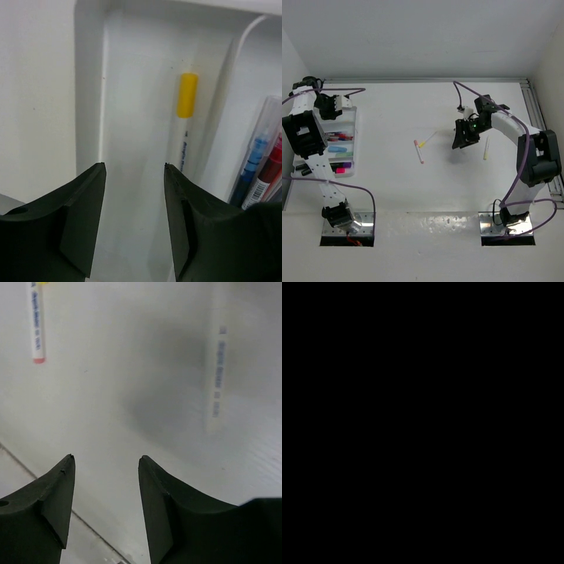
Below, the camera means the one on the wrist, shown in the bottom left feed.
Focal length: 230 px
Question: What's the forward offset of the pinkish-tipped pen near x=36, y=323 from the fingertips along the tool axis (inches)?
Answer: 6.5 in

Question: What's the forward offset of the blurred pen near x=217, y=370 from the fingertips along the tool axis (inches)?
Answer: 2.3 in

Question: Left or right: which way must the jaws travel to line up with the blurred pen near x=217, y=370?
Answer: right

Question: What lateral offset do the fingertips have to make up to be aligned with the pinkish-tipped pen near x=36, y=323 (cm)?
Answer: left: 7.6 cm

